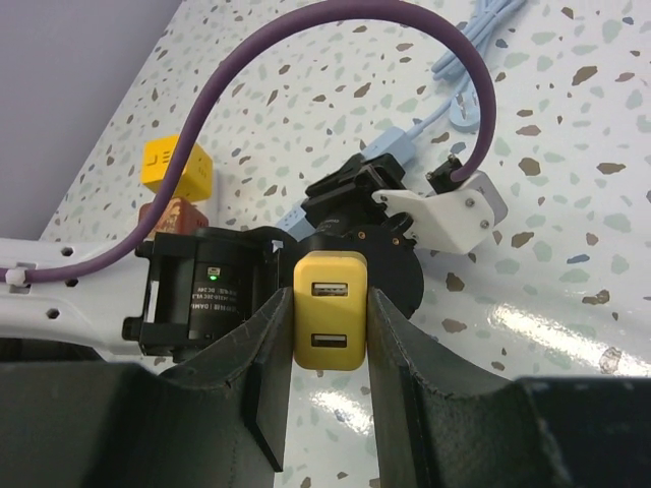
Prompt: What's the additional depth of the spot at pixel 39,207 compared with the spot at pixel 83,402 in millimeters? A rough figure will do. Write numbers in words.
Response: six hundred eighty-nine millimetres

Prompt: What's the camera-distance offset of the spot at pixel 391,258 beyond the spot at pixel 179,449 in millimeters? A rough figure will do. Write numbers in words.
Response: one hundred eighty-five millimetres

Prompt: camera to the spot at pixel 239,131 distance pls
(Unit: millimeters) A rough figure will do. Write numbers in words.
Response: five hundred fifty-two millimetres

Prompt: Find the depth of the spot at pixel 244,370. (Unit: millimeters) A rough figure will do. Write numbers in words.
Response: seventy-five millimetres

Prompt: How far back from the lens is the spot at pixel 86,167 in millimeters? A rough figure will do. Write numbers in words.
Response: seven hundred millimetres

